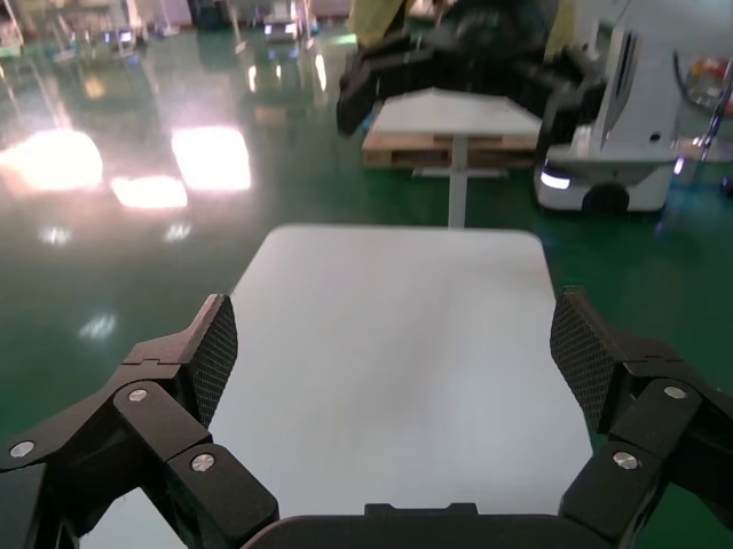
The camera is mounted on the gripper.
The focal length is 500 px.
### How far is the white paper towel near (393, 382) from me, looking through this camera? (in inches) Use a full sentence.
There isn't a white paper towel in this view.

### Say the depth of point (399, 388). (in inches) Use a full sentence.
Seen from the camera, point (399, 388) lies at a depth of 26.6 inches.

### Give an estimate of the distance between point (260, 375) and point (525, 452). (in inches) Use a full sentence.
The segment joining point (260, 375) and point (525, 452) has a length of 13.9 inches.

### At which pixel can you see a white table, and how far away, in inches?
(393, 378), 27.2 inches

